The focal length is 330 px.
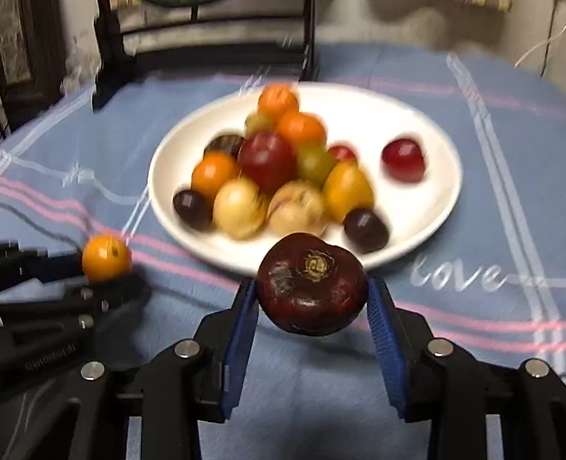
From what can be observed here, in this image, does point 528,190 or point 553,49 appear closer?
point 528,190

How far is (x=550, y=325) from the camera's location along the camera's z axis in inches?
5.93

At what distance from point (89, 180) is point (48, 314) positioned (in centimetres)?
21.0

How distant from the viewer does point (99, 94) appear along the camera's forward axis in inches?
17.44

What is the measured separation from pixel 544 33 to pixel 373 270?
1.09 m

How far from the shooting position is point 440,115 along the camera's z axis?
0.33m

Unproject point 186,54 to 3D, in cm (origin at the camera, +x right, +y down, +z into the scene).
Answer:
(-15.5, -26.5, 44.5)

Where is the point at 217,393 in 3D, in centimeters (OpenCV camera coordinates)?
(-1.6, 3.9, 7.2)

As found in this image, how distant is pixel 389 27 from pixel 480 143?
31.81 inches

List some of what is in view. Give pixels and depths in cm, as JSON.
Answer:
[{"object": "dark purple fruit", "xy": [313, 290], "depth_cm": 11.5}, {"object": "orange fruit", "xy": [105, 257], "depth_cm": 17.7}, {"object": "plate", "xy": [433, 195], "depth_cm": 23.3}]

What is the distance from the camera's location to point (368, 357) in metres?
0.17

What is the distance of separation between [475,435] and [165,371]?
70 millimetres

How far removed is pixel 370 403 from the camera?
0.15m

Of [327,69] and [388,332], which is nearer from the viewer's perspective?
[388,332]

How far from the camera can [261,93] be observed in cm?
32.9

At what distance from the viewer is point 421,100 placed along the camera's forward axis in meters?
0.35

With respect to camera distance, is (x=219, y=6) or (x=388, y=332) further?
(x=219, y=6)

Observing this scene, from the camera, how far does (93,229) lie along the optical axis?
0.843 feet
